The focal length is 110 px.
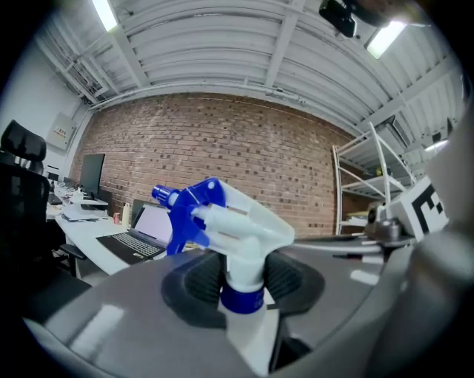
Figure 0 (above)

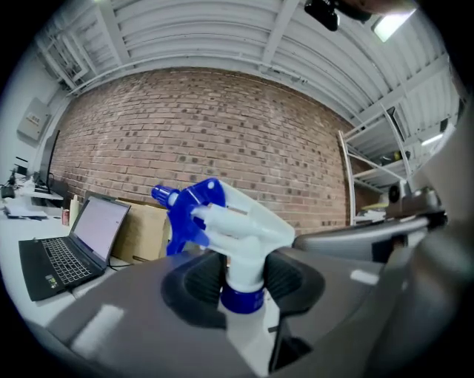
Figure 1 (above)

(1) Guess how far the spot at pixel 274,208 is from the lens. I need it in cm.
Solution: roughly 70.0 centimetres
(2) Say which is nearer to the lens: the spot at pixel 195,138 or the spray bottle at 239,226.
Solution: the spray bottle at 239,226
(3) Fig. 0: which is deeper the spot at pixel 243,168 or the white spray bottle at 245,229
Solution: the spot at pixel 243,168
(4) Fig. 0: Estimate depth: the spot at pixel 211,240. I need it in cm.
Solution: roughly 8.4 centimetres
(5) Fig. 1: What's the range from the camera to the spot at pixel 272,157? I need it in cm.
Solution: roughly 75.6 centimetres
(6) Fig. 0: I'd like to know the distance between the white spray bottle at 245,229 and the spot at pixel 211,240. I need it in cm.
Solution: roughly 2.9 centimetres
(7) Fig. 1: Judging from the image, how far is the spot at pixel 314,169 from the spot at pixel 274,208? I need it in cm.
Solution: roughly 51.7 centimetres
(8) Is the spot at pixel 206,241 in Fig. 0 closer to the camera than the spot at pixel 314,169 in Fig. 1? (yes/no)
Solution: yes
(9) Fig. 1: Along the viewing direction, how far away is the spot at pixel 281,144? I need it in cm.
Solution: roughly 79.3 centimetres
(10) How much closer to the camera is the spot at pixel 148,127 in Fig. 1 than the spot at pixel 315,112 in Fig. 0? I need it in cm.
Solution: 65.7 centimetres
